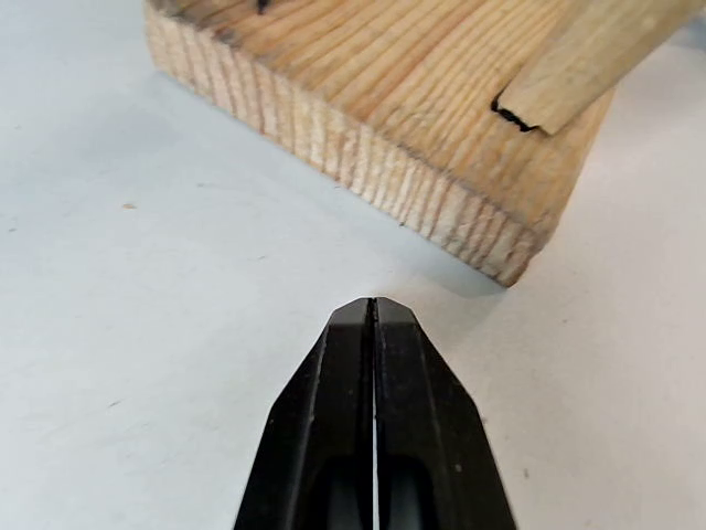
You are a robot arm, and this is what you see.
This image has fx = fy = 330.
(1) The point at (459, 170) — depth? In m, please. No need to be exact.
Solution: Close to 0.10 meters.
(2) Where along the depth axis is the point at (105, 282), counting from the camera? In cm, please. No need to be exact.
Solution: I'd estimate 10 centimeters.
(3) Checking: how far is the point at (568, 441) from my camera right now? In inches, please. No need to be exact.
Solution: Roughly 4 inches from the viewpoint.
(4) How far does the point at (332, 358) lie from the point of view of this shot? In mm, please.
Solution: That's 67 millimeters.
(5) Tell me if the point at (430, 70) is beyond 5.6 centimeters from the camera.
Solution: yep
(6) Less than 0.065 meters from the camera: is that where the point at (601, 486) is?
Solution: nope
